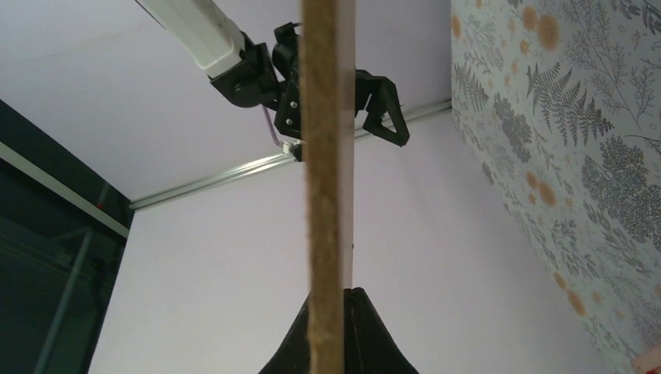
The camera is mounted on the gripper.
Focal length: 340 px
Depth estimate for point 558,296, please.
~56.7 centimetres
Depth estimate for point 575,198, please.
~44.3 centimetres
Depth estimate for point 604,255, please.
~42.0 centimetres
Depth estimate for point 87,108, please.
~78.9 centimetres
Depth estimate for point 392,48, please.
~75.6 centimetres
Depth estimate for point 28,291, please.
~186.6 centimetres
